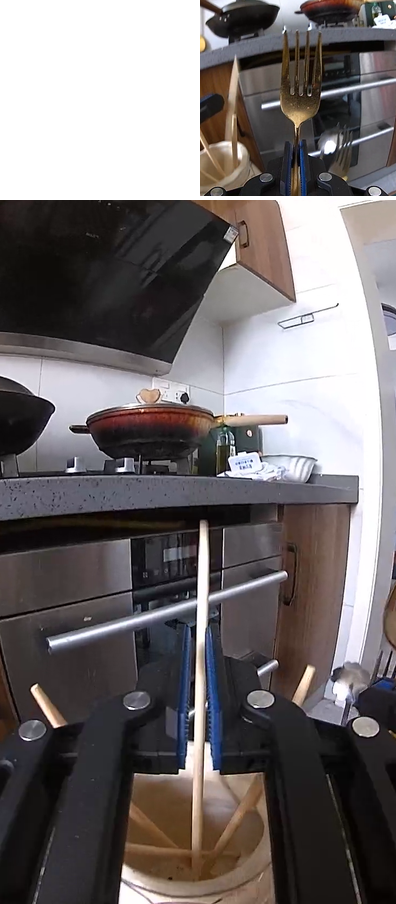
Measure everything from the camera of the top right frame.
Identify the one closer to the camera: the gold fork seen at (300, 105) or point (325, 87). The gold fork seen at (300, 105).
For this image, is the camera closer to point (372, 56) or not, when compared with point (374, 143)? Yes.
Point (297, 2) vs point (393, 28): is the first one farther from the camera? Yes.
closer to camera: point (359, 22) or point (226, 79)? Point (226, 79).
